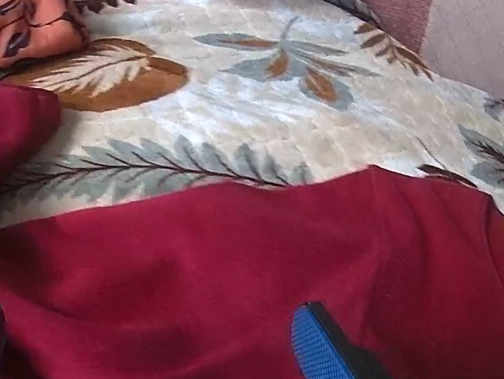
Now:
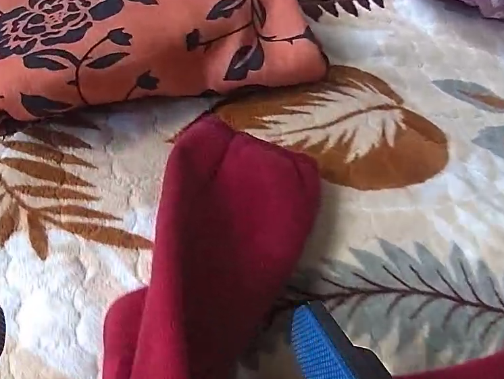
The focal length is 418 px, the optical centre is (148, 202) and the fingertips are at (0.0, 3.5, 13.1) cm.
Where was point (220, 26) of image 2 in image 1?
out of view
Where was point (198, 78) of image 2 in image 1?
out of view
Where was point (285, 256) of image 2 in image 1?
[16, 153]
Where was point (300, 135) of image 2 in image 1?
[57, 85]
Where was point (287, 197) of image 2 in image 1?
[24, 116]
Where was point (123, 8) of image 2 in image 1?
out of view
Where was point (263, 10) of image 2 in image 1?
[34, 7]
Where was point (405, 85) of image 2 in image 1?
[163, 43]
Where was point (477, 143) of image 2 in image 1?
[227, 71]
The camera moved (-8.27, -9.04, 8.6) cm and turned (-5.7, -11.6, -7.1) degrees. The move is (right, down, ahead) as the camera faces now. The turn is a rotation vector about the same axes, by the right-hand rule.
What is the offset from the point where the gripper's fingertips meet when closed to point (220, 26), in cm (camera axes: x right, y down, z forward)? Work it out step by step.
Match in image 1: out of view, so can't triangulate
Estimated depth ~ 22.5 cm
Right of the camera ~ 4.2 cm
Down from the camera ~ -10.2 cm
From the fingertips = (right, down, depth) - fingertips = (4.2, -10.2, 22.5) - (0.0, 3.5, 13.1) = (4.2, -13.7, 9.4) cm
Between the fingers? no
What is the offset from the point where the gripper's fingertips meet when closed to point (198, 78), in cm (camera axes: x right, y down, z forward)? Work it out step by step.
Match in image 1: out of view, so can't triangulate
Estimated depth ~ 23.1 cm
Right of the camera ~ 2.9 cm
Down from the camera ~ -7.1 cm
From the fingertips = (right, down, depth) - fingertips = (2.9, -7.1, 23.1) - (0.0, 3.5, 13.1) = (2.9, -10.6, 10.0) cm
Between the fingers? no
